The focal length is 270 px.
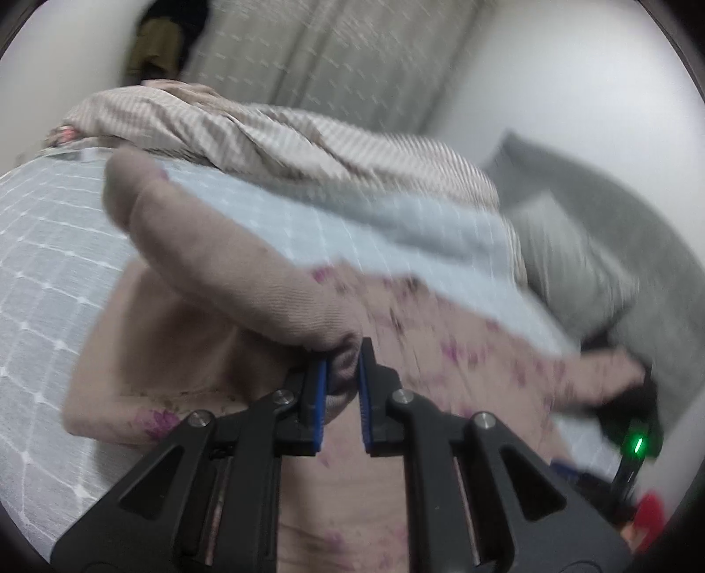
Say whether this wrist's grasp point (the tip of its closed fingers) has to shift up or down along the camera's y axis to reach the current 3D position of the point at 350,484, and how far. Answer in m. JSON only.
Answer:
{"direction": "down", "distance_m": 0.133}

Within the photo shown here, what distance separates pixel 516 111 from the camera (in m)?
1.314

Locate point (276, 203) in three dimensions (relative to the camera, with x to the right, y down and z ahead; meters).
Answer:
(-0.154, -0.177, 0.611)

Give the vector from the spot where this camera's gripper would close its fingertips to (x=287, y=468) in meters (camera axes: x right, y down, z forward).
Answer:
(-0.042, 0.112, 0.041)

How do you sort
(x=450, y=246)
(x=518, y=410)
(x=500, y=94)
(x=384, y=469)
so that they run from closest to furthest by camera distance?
(x=384, y=469)
(x=518, y=410)
(x=450, y=246)
(x=500, y=94)

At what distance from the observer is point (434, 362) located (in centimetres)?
35.6

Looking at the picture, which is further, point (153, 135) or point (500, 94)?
point (500, 94)

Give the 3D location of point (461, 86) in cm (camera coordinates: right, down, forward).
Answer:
(106.7, -171.4, 180.7)

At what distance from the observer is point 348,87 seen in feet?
5.673

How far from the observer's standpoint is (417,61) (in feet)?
5.374

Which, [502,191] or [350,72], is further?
[350,72]

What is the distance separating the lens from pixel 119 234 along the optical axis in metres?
0.318

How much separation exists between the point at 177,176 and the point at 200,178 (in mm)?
59

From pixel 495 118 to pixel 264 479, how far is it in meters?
2.191

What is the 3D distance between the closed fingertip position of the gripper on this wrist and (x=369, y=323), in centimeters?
24.3

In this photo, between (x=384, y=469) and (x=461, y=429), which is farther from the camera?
(x=384, y=469)

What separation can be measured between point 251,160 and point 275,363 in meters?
0.657

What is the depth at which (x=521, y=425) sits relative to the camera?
291 mm

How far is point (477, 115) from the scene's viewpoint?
1.653 meters

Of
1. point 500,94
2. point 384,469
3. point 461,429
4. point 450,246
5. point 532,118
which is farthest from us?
point 500,94

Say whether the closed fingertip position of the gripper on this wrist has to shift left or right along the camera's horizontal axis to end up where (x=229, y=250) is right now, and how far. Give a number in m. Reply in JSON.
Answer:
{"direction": "left", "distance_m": 0.036}

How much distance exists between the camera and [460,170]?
93.3 cm

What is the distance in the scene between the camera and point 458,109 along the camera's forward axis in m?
1.853

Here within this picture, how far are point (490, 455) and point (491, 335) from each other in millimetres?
470

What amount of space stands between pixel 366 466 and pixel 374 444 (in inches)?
7.19

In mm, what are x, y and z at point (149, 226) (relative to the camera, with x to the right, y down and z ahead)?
(-67, -18, 77)

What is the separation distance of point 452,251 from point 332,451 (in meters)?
0.673
